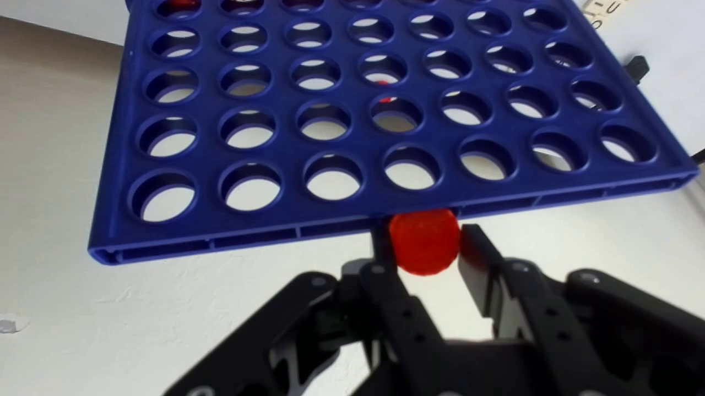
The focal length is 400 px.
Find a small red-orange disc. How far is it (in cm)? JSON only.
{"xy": [424, 231], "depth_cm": 16.1}
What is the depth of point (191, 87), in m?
0.201
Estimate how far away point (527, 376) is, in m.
0.085
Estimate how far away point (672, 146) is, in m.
0.188
